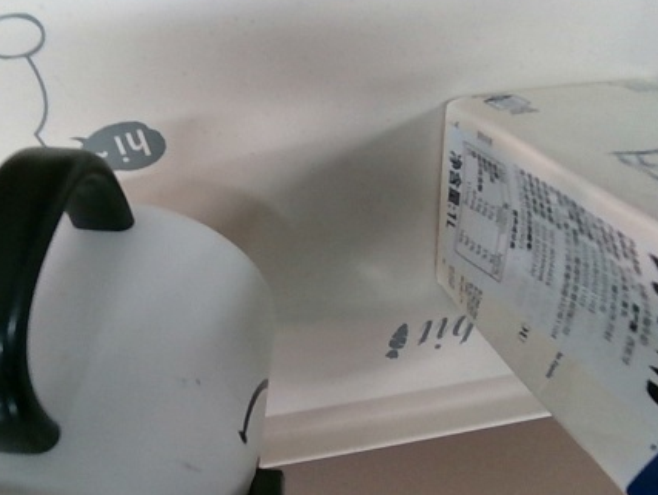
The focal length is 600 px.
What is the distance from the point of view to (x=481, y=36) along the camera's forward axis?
0.199m

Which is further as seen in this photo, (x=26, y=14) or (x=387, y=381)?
(x=387, y=381)

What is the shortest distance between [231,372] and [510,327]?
0.091 m

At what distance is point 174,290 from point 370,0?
0.109 m

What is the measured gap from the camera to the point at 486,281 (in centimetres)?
19.8

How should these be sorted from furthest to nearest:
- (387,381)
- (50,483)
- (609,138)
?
(387,381) > (609,138) > (50,483)

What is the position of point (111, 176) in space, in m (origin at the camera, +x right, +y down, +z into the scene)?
(-0.047, -0.015, 0.125)

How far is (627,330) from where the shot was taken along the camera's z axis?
14.4 centimetres

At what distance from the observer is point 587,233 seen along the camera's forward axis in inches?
5.78

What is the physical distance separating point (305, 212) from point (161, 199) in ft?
0.166

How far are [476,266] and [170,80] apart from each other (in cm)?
11.5

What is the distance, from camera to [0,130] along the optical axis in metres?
0.181

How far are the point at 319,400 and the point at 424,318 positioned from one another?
0.184 ft

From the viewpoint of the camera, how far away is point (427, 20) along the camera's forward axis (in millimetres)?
193

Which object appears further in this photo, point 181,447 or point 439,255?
point 439,255

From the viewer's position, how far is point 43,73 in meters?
0.176

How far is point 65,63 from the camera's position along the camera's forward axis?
0.177 meters

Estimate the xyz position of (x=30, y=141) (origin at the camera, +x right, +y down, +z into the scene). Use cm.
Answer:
(-9.5, -3.4, 18.4)

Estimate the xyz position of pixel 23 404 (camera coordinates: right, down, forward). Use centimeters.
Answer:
(-5.0, 2.6, 9.3)

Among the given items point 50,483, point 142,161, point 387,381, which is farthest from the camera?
point 387,381

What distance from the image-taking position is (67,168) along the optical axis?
107mm

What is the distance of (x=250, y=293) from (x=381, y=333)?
94mm

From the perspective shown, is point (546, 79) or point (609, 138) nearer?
point (609, 138)
